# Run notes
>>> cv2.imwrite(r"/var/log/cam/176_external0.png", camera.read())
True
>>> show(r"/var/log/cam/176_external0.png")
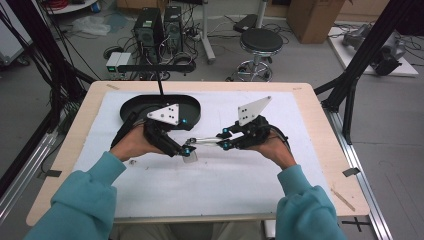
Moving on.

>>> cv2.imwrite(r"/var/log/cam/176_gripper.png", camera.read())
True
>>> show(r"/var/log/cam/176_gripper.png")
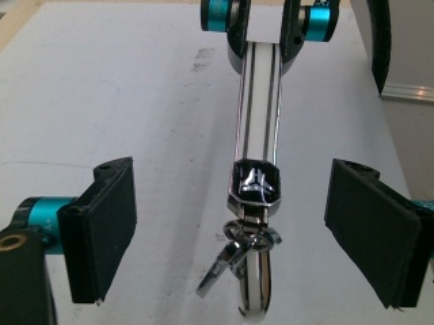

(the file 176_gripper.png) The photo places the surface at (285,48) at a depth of 5.3 in.
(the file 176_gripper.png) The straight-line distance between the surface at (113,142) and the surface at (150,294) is 6.3 in.
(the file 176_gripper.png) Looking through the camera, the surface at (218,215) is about 10.2 in away.
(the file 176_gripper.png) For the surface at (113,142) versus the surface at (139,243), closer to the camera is the surface at (139,243).
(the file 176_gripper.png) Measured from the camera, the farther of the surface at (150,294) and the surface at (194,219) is the surface at (194,219).
